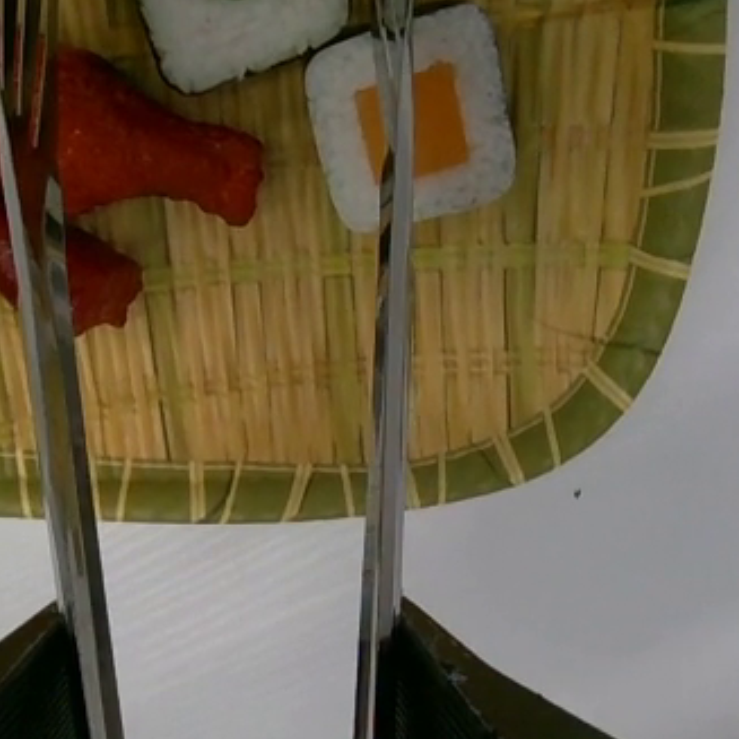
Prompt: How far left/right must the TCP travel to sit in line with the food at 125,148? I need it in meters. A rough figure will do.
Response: 0.02 m to the left

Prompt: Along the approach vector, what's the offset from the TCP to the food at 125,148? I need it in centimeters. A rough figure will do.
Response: 9 cm

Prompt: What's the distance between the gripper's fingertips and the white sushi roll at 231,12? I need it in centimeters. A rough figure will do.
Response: 12 cm

